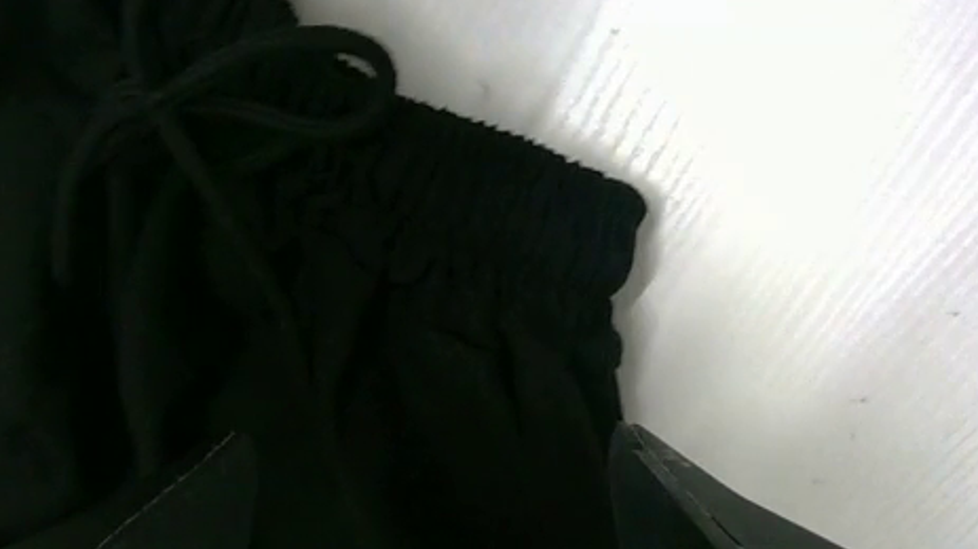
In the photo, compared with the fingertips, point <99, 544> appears lower.
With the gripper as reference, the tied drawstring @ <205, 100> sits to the left.
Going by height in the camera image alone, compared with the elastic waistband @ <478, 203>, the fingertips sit lower.
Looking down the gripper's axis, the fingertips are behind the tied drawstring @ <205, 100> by 3.4 in.
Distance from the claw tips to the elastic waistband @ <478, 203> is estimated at 2.8 in.
